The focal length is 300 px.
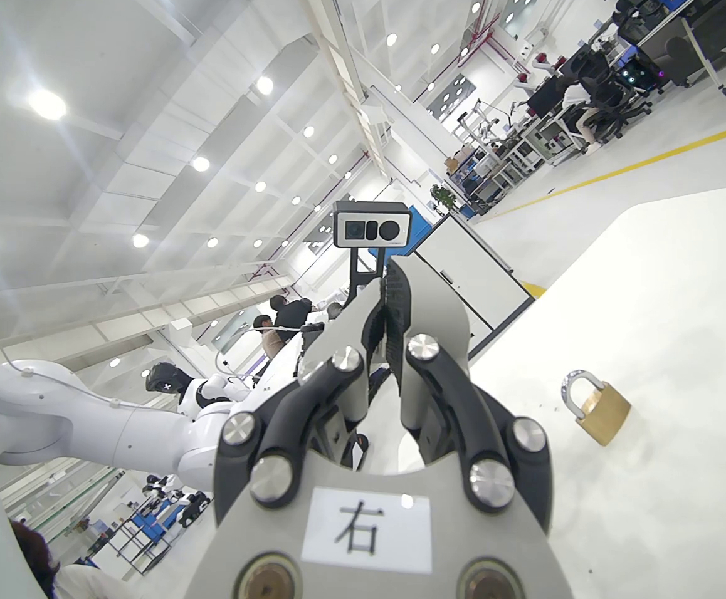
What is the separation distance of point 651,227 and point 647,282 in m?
0.123

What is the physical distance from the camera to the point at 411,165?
571.6 cm

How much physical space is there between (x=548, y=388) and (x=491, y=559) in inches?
14.29

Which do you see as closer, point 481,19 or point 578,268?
point 578,268

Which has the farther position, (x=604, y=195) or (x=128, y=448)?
(x=604, y=195)

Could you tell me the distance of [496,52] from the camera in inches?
205.94

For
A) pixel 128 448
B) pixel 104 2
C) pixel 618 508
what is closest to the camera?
pixel 618 508

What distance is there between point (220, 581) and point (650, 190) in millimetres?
2667

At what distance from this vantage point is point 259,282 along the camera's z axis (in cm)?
624.2

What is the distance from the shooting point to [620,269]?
386mm

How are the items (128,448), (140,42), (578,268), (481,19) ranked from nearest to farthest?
(128,448) → (578,268) → (140,42) → (481,19)

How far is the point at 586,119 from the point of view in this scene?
3.198 metres

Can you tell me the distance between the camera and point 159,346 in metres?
5.109

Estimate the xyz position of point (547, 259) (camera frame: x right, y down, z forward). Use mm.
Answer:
(1524, -338, 2404)

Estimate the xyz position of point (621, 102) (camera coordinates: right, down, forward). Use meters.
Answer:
(2.933, -2.211, 2.969)

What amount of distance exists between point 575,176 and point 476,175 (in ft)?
7.733

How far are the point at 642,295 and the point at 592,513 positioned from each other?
0.245 m

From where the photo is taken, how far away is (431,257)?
6.767 ft

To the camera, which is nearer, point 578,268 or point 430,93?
point 578,268

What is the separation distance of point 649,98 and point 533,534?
16.433ft

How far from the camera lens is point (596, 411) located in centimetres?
24.7

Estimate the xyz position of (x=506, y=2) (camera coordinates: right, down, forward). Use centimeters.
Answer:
(277.0, -566.9, 490.6)

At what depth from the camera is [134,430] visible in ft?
1.446
